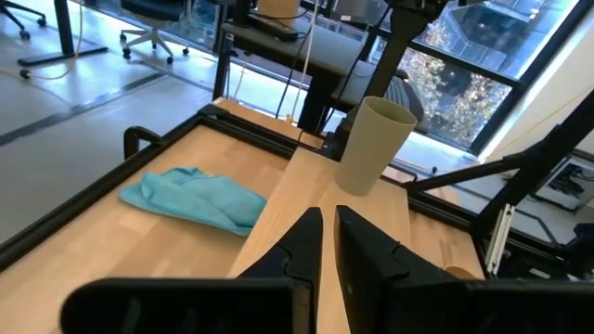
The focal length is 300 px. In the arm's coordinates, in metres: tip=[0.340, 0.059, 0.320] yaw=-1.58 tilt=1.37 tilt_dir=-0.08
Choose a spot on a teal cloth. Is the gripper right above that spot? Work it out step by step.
Teal cloth: pixel (196, 197)
Going straight down, the gripper lands: below the image
Offset right in the image ~ -0.102 m
Offset up in the image ~ 0.314 m
Image right, in the arm's axes = (cos(yaw), sin(yaw)) = (cos(-1.58), sin(-1.58)) = (-0.009, -1.000)
Image up, in the arm's axes = (-sin(yaw), cos(yaw)) = (1.000, -0.009)
Move = offset right * image right + offset up * image up = -0.102 * (-0.009, -1.000) + 0.314 * (1.000, -0.009) = (0.315, 0.099) m
Target = tip + move = (0.340, 0.059) + (0.315, 0.099) = (0.655, 0.158) m
Distance to move = sqrt(0.315**2 + 0.099**2) = 0.330 m
Lined up (within 0.02 m)? 0.330 >= 0.02, so no
